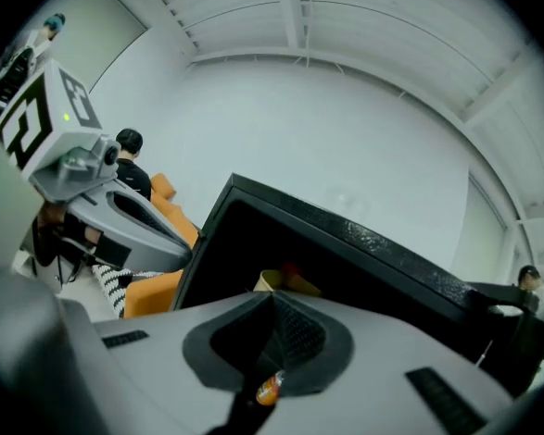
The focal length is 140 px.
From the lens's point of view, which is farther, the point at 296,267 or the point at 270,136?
the point at 270,136

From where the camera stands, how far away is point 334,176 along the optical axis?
768 mm

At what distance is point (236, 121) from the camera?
1.05 meters

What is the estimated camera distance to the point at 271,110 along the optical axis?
968 millimetres

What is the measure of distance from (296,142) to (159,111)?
1.83m

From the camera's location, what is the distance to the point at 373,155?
710 mm

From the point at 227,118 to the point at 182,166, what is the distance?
0.63m

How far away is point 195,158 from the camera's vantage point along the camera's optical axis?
3.707 ft

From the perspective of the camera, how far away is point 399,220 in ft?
1.98

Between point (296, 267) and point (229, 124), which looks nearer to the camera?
point (296, 267)

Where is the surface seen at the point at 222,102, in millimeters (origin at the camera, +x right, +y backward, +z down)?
(-487, -1131, -1166)

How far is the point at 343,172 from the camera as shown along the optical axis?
0.75 meters

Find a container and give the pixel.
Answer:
(270, 283)

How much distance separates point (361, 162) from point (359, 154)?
0.06m

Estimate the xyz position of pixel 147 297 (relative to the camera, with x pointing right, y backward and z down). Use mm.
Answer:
(-504, -401, 323)

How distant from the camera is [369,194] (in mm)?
677

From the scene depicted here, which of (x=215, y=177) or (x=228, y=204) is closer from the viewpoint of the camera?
(x=228, y=204)

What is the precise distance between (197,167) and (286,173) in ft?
2.63
